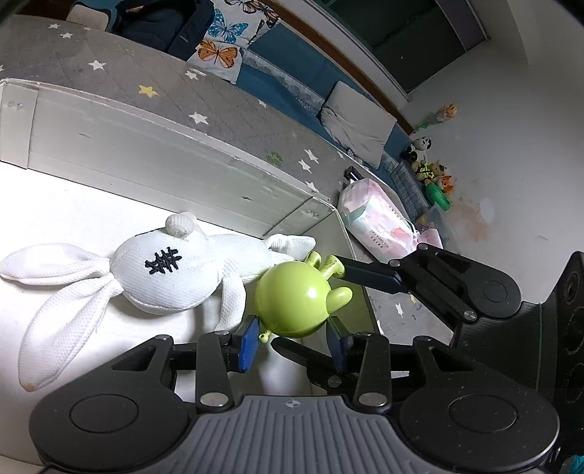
Quick one: depth of pixel x=442, y=107?
About 2.1 m.
Find the distance between pixel x=508, y=156 and the camera.
About 1.6 m.
which one closer to camera, pixel x=301, y=67 or pixel x=331, y=167?
Pixel x=331, y=167.
Tell me if pixel x=297, y=114 is beyond 1 m from the camera. True or false?
True.
